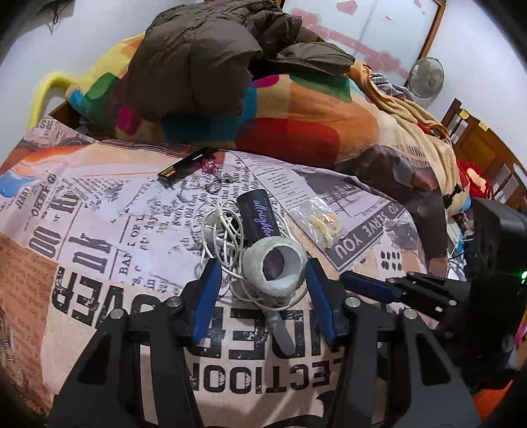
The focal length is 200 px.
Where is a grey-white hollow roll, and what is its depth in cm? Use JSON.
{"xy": [290, 280], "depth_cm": 12.0}
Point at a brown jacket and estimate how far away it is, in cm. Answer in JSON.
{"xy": [198, 58], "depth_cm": 16.6}
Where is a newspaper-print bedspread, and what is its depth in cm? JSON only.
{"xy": [94, 238], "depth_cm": 14.2}
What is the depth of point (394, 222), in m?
0.249
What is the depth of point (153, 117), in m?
0.240
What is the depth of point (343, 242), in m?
0.205
